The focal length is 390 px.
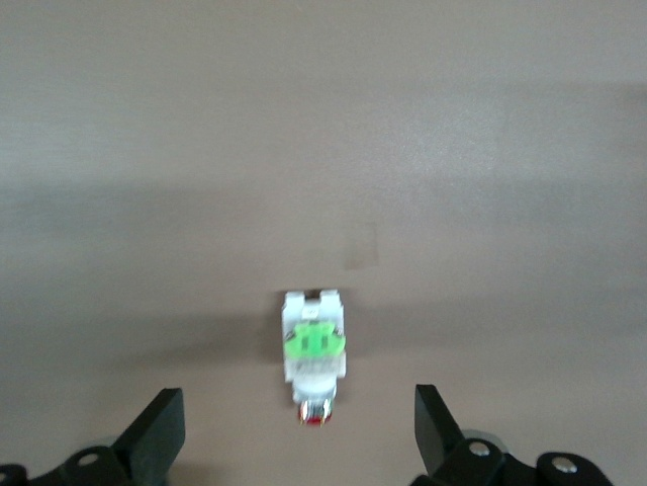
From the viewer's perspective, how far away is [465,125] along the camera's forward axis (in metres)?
0.250

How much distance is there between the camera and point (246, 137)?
233mm

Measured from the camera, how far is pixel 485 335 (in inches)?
10.99

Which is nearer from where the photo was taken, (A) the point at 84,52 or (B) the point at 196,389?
(A) the point at 84,52

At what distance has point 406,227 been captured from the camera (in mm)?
257

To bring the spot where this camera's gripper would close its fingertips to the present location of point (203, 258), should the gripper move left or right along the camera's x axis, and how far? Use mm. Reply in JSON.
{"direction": "left", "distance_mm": 66}

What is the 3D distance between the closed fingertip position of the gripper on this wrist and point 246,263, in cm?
10.6

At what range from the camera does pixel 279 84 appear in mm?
231

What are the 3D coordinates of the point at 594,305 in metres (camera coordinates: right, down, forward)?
(0.198, 0.043, 0.287)

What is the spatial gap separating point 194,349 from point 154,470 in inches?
5.24

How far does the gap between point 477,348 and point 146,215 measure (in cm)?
24.0

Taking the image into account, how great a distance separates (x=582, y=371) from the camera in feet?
0.971

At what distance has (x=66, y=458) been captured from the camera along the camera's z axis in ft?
0.829

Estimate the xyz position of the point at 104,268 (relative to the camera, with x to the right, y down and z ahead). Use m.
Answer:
(-0.134, 0.013, 0.235)

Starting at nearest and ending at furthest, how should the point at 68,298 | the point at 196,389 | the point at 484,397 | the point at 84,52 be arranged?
the point at 84,52 < the point at 68,298 < the point at 196,389 < the point at 484,397

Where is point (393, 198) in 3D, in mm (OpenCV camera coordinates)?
(43, -31, 252)

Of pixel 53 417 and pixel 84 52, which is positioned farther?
pixel 53 417

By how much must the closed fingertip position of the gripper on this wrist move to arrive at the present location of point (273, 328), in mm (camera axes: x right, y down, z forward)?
(-25, -9, 92)

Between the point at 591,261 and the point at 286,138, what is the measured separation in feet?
0.765

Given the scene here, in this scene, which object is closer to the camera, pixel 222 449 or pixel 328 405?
pixel 328 405

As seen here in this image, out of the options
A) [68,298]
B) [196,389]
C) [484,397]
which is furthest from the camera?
[484,397]

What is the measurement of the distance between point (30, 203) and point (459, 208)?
0.856 ft

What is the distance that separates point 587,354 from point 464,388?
0.100 meters

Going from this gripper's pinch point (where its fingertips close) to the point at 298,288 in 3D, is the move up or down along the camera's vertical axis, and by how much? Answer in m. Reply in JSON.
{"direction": "up", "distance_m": 0.036}

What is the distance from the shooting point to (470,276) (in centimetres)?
27.0

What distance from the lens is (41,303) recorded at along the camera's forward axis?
234mm

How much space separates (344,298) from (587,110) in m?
0.206
